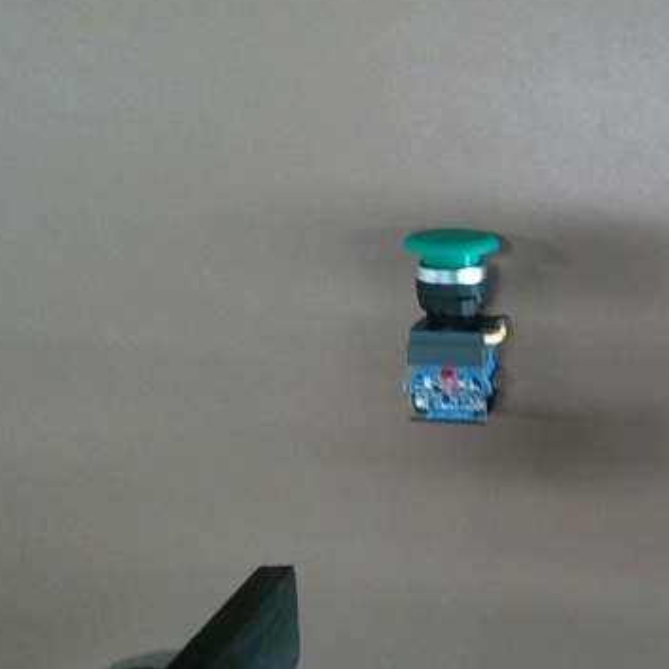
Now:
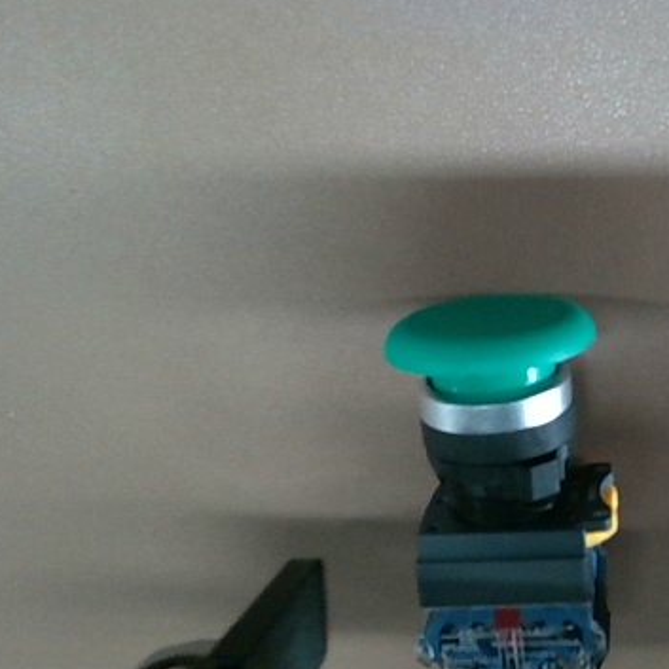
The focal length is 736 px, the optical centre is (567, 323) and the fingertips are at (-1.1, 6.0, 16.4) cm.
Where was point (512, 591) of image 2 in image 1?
[450, 359]
